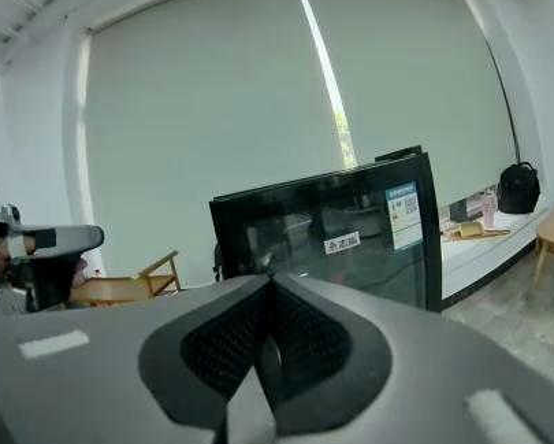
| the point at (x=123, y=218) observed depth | 133 centimeters |
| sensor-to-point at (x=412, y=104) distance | 118 centimeters |
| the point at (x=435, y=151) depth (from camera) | 126 centimeters |
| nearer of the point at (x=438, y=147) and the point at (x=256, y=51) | the point at (x=256, y=51) |
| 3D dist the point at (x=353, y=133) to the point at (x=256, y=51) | 87 centimeters |
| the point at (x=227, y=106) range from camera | 116 centimeters |
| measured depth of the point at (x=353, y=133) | 121 centimeters |
